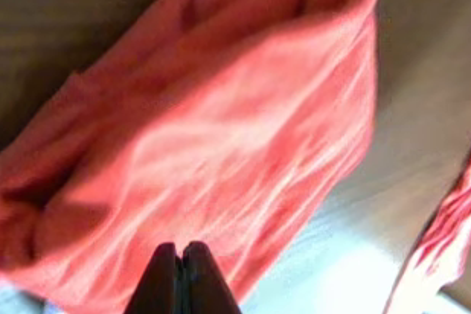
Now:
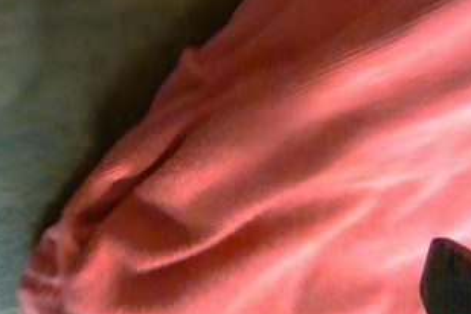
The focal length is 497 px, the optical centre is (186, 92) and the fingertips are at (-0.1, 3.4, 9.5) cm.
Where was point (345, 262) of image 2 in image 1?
[156, 233]
